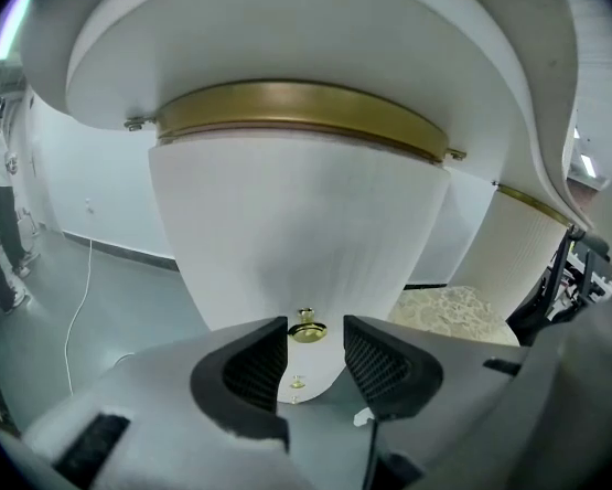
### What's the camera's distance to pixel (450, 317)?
~28.5 cm

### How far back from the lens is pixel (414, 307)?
~31.5 cm

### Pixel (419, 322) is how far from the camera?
~28.2 cm

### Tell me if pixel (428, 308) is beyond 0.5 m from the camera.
no

